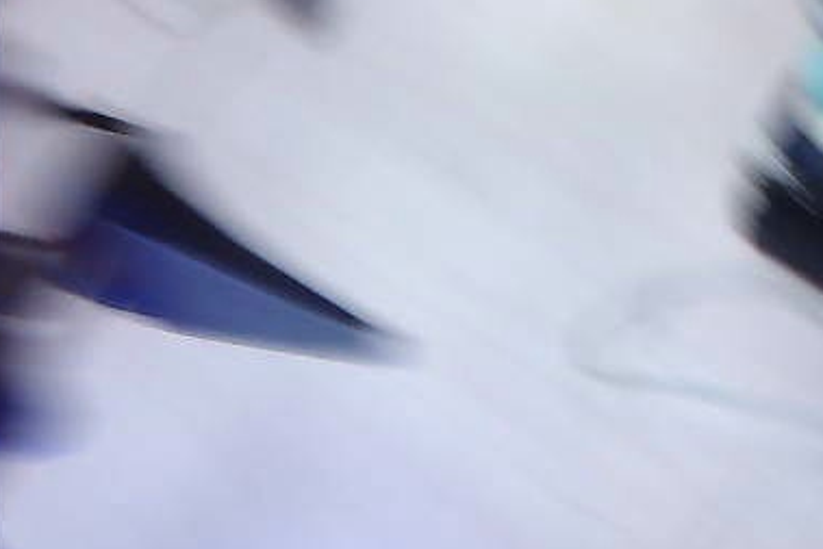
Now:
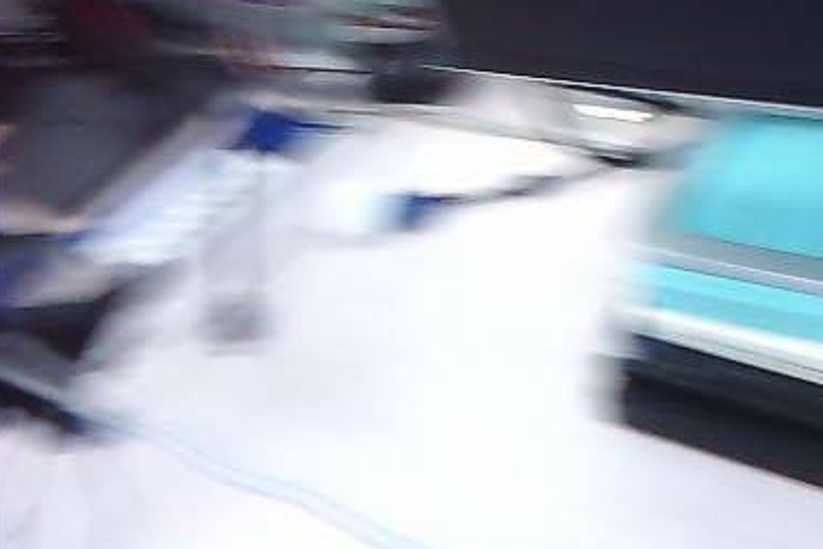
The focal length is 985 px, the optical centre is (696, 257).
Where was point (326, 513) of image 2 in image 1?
[385, 279]
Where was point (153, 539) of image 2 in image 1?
hidden
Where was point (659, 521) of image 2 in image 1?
[786, 391]
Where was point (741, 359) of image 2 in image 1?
out of view
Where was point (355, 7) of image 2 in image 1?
out of view
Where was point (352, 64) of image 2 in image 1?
out of view
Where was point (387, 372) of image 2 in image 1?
[472, 104]
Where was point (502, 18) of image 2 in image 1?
out of view
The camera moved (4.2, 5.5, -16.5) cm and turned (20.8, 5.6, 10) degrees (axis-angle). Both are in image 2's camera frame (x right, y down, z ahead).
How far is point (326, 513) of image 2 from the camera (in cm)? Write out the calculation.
In image 1: (385, 279)
Lens distortion: small
With the camera's turn undone = (385, 279) rotated by (-20.8, -5.6, -10) degrees = (284, 736)
Disparity in y = 736 - 513 = 223 px
Pixels from centre = 736 - 257 = 479 px
Depth = (focal length · move down - pixels from centre · move ahead) / disparity = (985 · 5.5 - 479 · (-16.5)) / 223 = (5417.5 - (-7903.5)) / 223 = 13321 / 223 = 59.7 cm
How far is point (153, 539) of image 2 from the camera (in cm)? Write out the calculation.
In image 1: hidden, so can't triangulate
Depth ≈ 60.5 cm
